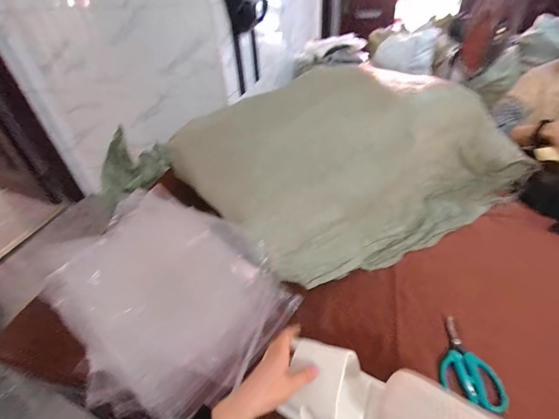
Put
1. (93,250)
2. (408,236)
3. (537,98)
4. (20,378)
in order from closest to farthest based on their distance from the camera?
(93,250)
(408,236)
(537,98)
(20,378)

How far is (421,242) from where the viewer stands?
26.56 inches

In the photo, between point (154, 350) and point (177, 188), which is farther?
point (177, 188)

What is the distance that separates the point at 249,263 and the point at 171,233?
17.6 cm

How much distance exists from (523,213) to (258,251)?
67.0 centimetres

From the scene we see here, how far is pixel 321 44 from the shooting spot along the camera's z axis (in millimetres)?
2490

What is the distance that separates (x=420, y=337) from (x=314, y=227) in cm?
28.9

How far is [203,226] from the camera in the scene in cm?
59.8

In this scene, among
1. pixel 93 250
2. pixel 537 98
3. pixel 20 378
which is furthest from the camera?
pixel 20 378

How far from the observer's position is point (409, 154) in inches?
27.46

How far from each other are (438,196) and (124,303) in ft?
2.634

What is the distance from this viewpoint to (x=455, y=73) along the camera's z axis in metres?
1.907

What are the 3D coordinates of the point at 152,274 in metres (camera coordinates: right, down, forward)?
(-0.250, 0.128, 0.578)

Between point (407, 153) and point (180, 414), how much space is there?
0.684 meters

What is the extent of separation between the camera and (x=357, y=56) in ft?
7.674

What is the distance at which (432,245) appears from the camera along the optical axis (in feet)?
2.210

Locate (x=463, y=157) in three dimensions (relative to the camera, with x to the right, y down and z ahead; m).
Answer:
(0.522, -0.146, 0.833)

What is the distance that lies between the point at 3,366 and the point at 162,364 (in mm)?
1299

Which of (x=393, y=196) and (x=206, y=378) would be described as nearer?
(x=206, y=378)

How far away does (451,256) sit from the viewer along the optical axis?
2.109 ft

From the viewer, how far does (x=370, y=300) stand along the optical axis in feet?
1.882

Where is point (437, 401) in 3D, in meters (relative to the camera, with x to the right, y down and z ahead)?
(0.176, 0.215, 0.324)

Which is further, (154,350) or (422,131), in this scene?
(422,131)
